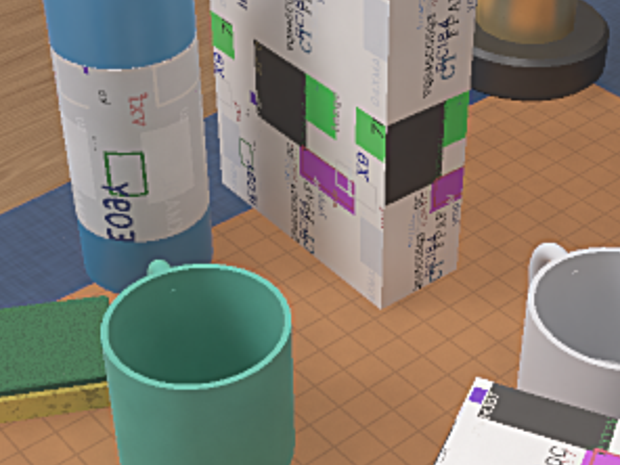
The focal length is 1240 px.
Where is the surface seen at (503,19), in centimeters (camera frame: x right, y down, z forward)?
(14.0, -15.4, 88.2)

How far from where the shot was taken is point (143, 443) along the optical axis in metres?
0.58

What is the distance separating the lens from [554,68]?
0.87m

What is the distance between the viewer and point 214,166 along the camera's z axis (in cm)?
83.0

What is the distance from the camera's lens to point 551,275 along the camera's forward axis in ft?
2.03

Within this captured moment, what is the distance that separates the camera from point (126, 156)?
0.66 meters

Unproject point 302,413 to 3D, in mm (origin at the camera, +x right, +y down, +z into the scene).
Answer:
(-4, 94, 646)

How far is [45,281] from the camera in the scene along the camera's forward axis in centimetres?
73.7

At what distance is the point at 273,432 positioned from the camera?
58.6 centimetres

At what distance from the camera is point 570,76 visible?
2.884 feet

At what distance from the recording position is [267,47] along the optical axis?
69.9 centimetres
